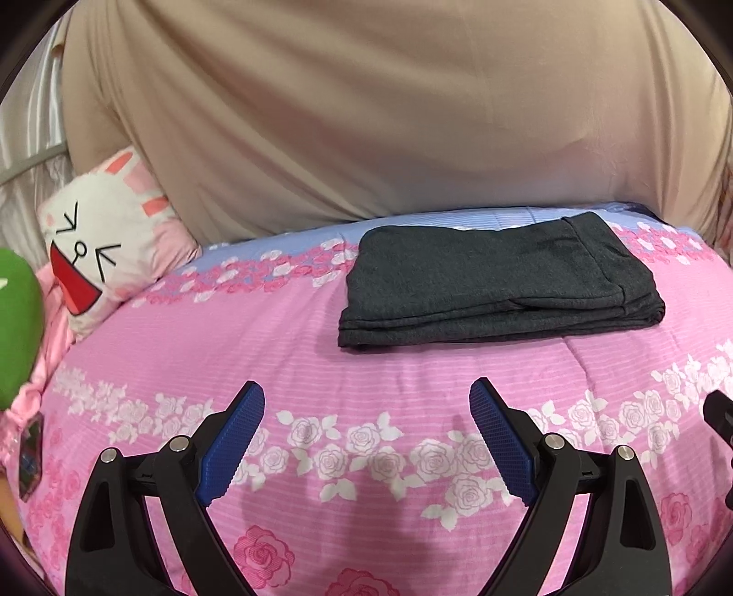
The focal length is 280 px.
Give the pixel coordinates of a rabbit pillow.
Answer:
[101,248]

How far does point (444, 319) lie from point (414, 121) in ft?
0.929

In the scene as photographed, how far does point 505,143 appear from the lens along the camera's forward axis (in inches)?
12.56

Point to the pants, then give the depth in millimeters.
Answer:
(495,284), 212 millimeters

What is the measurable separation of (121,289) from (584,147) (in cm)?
87.1

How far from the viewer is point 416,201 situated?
0.444 meters

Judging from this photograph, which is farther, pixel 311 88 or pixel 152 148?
pixel 152 148

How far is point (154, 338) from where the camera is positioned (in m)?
0.306

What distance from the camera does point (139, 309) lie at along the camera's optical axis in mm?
391

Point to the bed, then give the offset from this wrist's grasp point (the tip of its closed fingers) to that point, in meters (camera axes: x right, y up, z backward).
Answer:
(321, 349), offset (-0.037, 0.000, -0.111)

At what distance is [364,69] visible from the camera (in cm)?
27.2

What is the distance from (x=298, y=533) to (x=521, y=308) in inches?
8.35

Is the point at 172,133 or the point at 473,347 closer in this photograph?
the point at 473,347

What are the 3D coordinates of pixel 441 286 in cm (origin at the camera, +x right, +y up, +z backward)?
(6.2, 1.8, -22.6)

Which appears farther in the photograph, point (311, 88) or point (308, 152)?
point (308, 152)

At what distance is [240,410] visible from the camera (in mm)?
87

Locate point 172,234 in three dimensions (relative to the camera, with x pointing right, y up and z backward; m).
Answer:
(-0.414, 0.157, -0.495)

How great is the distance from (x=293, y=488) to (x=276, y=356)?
0.126m

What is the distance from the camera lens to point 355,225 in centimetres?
48.3

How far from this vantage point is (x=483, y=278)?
232 millimetres
